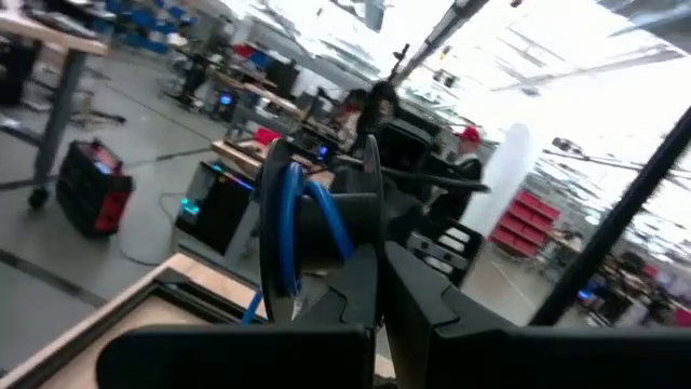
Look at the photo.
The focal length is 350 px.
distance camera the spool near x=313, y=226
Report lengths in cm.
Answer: 11.3
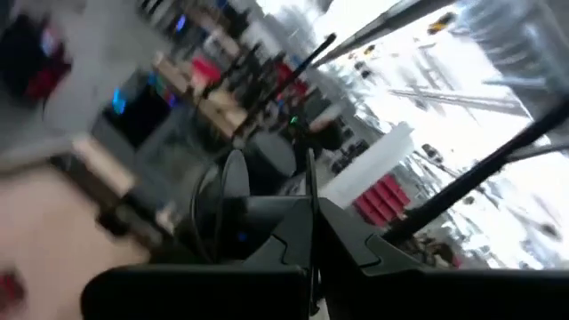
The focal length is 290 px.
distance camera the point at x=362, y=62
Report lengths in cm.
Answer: 545.3
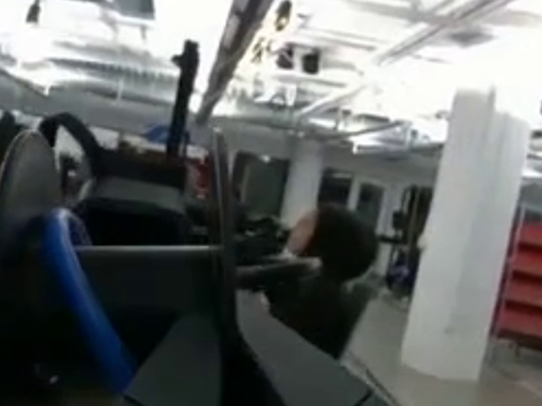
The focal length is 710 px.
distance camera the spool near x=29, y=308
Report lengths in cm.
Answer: 11.2
